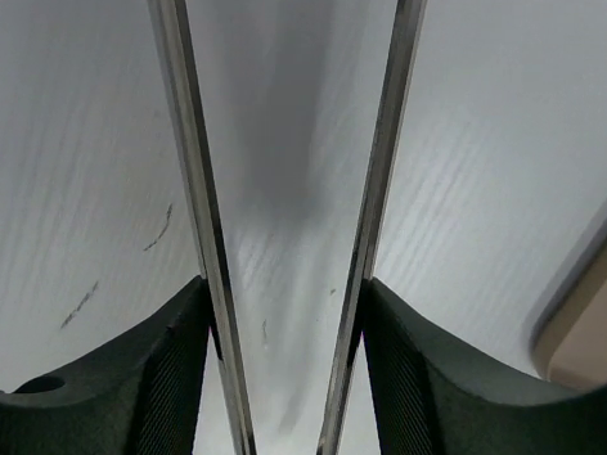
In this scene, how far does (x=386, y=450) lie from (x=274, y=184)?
0.085 metres

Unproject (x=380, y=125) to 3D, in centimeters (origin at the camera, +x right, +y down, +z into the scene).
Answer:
(2.4, -3.2, 15.8)

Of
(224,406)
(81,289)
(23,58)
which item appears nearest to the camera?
(23,58)

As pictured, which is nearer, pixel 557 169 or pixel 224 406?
pixel 557 169

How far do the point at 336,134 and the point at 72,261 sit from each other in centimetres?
9.5

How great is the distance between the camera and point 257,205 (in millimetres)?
164

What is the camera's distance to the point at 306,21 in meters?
0.143

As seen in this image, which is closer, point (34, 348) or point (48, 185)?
point (48, 185)

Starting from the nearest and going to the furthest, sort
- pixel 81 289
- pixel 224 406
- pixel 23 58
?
1. pixel 23 58
2. pixel 81 289
3. pixel 224 406

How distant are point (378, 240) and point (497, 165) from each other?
0.047m

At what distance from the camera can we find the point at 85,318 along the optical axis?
174 millimetres

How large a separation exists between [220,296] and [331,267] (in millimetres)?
40

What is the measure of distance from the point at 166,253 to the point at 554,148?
13.4 cm

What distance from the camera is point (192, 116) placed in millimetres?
150

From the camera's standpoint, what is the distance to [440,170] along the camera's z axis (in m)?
0.167

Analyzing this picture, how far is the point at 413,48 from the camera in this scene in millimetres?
149

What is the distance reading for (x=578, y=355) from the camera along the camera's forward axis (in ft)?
0.687

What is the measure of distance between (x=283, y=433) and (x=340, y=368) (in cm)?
4.2

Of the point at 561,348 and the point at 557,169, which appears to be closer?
the point at 557,169

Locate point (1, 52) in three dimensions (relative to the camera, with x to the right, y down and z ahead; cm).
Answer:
(-8.3, -4.8, 13.6)

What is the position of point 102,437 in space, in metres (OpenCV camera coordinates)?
(-0.025, 0.026, 0.062)

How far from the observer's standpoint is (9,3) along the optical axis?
131mm

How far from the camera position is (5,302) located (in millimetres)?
168
